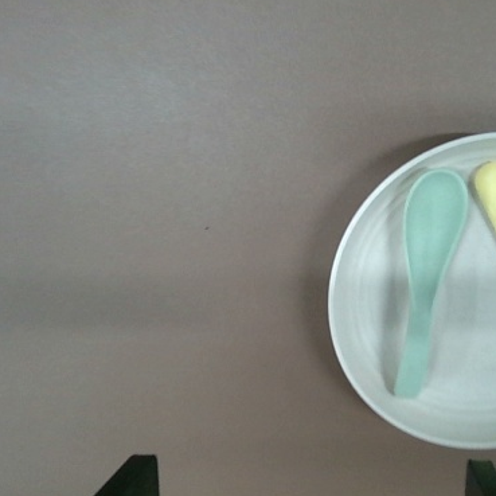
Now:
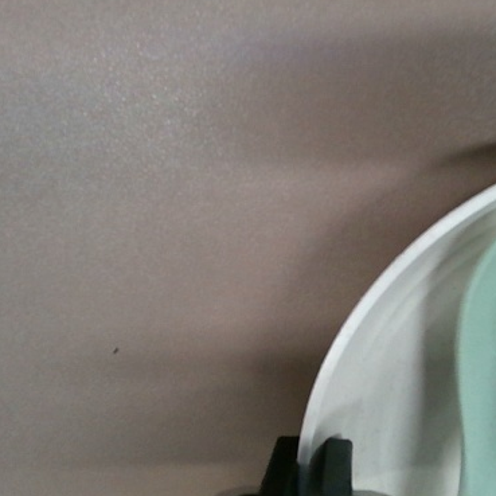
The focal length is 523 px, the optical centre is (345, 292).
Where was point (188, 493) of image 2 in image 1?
[236, 314]
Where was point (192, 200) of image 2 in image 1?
[256, 150]
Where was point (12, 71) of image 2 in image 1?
[177, 82]
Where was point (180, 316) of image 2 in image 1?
[243, 210]
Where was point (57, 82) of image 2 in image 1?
[197, 88]
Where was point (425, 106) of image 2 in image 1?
[371, 111]
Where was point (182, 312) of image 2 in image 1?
[244, 208]
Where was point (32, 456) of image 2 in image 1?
[153, 287]
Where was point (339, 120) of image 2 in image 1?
[330, 115]
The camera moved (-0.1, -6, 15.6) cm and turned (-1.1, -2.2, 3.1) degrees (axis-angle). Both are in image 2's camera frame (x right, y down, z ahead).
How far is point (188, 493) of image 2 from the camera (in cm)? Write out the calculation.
In image 1: (236, 314)
Lens distortion: small
With the camera's turn undone = (236, 314) rotated by (1.1, 2.2, -3.1) degrees = (258, 309)
Disparity in y = 309 − 493 = -184 px
Pixels from centre = 309 − 292 = 17 px
Depth = (focal length × move down − pixels from centre × move ahead) / disparity = (523 × (-6) − 17 × 15.6) / (-184) = (-3138 − 265.2) / (-184) = -3403.2 / (-184) = 18.5 cm
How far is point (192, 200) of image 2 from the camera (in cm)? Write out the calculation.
In image 1: (256, 150)
Lens distortion: small
With the camera's turn undone = (256, 150) rotated by (1.1, 2.2, -3.1) degrees = (268, 145)
Disparity in x = 268 − 192 = 76 px
Pixels from centre = 268 − 345 = -77 px
Depth = (focal length × move right − pixels from centre × move ahead) / disparity = (523 × (-0.1) − (-77) × 15.6) / 76 = (-52.3 − (-1201.2)) / 76 = 1148.9 / 76 = 15.1 cm
